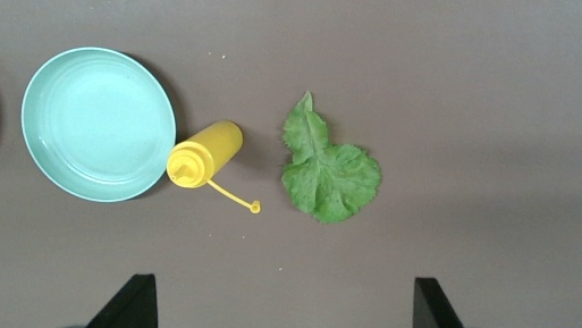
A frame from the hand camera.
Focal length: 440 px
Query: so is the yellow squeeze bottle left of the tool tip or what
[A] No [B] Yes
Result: B
